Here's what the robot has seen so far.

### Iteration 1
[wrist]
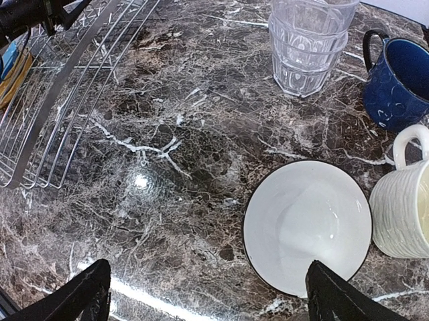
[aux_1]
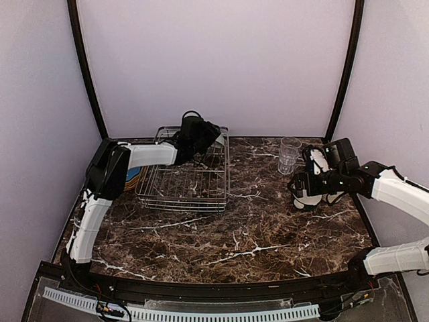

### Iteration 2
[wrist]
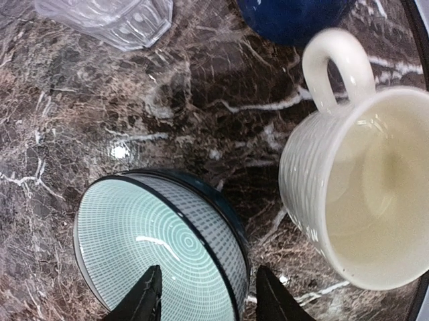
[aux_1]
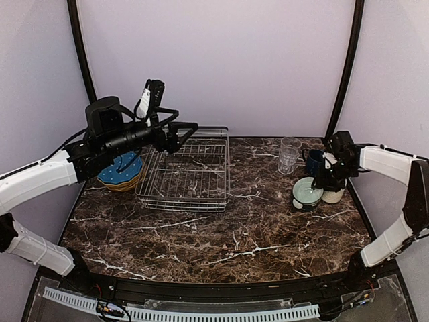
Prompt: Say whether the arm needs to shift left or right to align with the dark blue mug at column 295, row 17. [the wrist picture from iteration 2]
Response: right

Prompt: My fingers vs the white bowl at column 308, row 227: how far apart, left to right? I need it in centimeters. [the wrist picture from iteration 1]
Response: 8.6 cm right

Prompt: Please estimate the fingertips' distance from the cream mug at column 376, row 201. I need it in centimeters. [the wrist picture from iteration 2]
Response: 13.7 cm

